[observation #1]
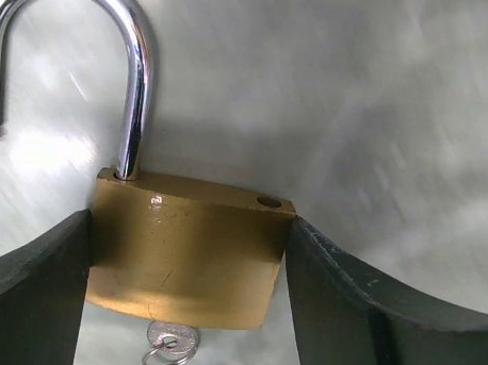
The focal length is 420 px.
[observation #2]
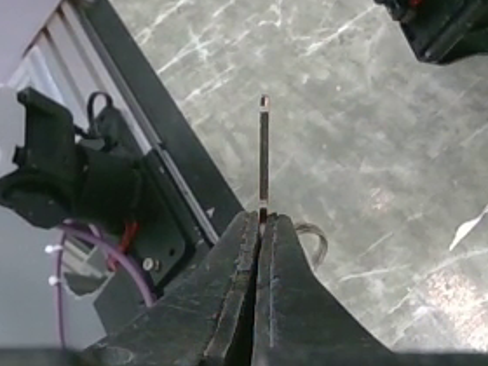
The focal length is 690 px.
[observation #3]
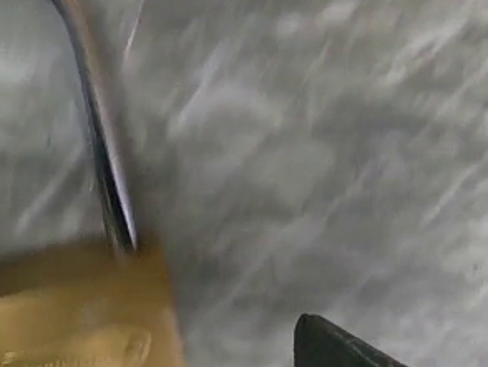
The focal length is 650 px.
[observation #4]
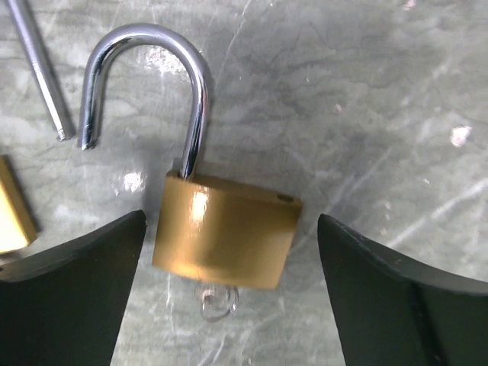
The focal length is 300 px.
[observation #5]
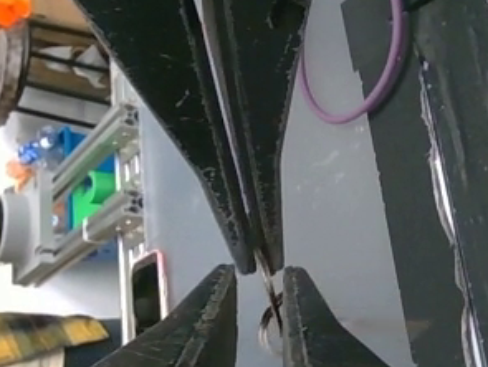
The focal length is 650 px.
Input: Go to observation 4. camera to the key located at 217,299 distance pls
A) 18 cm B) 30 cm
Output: A) 18 cm
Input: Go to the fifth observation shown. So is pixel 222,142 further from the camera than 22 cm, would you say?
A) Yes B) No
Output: B) No
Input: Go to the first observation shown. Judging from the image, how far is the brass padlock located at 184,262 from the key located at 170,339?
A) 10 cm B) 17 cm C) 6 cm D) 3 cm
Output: C) 6 cm
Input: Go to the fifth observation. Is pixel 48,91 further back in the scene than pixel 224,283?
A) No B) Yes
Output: B) Yes
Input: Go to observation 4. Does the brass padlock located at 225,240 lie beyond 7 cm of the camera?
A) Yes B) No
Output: A) Yes
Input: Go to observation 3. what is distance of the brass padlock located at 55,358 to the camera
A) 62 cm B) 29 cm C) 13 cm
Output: C) 13 cm
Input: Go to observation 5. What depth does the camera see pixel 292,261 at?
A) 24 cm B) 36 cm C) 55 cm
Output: C) 55 cm
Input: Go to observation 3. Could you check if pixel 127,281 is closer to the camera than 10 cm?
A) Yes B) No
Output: B) No
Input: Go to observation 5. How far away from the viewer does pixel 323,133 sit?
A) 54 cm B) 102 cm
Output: A) 54 cm
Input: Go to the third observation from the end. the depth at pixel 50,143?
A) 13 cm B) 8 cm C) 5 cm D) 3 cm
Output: A) 13 cm
